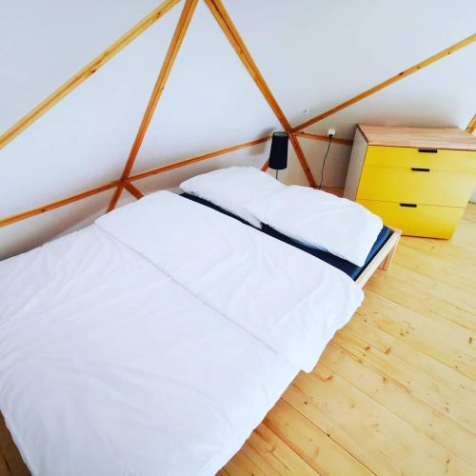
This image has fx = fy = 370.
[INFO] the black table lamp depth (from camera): 2.61 meters.
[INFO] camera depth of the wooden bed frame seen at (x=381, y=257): 1.84 meters.
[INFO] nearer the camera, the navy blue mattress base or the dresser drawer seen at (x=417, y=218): The navy blue mattress base.
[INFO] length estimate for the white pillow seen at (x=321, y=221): 0.67 meters.
